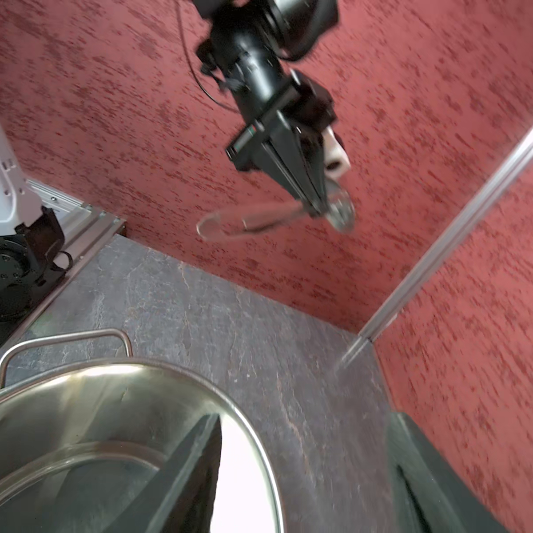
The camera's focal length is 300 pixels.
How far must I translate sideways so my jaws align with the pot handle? Just about 20.8 centimeters to the left.
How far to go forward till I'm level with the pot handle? It's 14.4 centimeters.
